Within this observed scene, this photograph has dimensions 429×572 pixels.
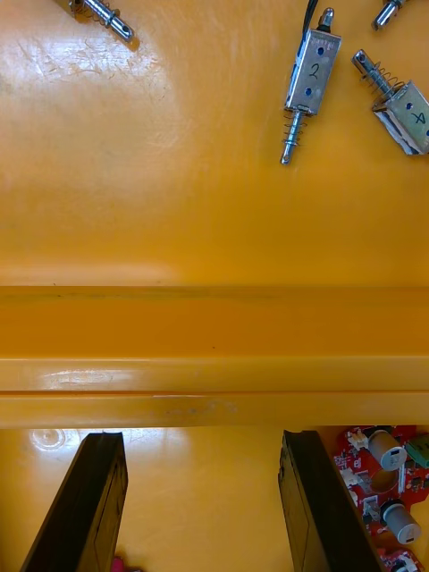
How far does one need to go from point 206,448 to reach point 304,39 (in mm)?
220

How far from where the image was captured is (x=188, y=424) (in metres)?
0.134

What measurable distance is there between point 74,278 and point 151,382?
0.272 feet

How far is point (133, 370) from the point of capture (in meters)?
0.128

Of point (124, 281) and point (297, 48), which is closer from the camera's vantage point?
point (297, 48)

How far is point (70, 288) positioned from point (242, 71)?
135 mm

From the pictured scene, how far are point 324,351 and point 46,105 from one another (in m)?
0.161

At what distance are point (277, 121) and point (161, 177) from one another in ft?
0.199

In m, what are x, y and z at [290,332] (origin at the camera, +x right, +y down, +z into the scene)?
(0.035, 0.022, 0.143)

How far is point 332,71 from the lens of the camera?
0.515 ft

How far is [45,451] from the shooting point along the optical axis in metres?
0.217

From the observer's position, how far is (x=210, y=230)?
0.178m

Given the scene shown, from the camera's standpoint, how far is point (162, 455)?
21.8cm

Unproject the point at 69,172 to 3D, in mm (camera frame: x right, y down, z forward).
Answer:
(-66, -50, 169)

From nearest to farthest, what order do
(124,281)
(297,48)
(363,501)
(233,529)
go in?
(297,48) → (124,281) → (363,501) → (233,529)

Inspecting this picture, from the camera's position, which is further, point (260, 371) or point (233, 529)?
point (233, 529)

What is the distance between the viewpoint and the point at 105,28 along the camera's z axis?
15.1cm

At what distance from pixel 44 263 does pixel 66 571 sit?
14.5 centimetres

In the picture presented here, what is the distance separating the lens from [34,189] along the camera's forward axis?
17.1 centimetres

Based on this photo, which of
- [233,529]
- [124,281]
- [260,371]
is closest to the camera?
[260,371]

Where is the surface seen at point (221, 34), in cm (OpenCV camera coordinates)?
(0.7, -10.6, 15.2)

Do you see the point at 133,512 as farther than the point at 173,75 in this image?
Yes

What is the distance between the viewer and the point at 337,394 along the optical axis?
5.16 inches
